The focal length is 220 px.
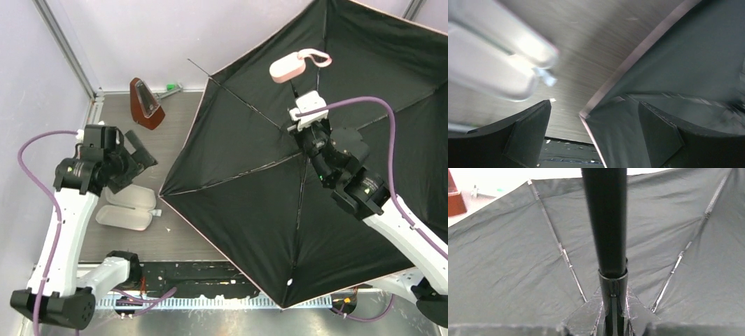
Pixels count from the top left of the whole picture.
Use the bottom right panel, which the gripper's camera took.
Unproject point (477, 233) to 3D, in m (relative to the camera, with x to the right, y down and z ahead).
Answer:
(-0.223, -0.034, 0.434)

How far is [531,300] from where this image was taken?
380 millimetres

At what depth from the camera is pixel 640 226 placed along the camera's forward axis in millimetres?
445

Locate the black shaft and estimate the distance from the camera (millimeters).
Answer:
(604, 208), 53 millimeters

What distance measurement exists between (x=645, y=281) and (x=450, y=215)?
1.851 ft

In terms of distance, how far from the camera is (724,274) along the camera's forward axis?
14.70 inches

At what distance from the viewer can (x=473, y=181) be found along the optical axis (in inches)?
29.39

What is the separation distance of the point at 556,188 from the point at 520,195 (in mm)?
77

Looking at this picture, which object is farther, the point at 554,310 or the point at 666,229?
the point at 666,229

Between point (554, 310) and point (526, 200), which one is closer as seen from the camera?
point (554, 310)

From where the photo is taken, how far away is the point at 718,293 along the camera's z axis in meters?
0.36

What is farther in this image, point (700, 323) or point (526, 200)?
point (526, 200)

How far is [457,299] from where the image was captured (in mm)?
373

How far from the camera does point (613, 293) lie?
0.08 metres

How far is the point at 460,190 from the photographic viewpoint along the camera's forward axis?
62.0cm

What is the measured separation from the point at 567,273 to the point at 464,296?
17.0cm

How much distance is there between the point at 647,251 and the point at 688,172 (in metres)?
0.19

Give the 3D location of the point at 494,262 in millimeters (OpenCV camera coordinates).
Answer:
(-181, 19, 406)
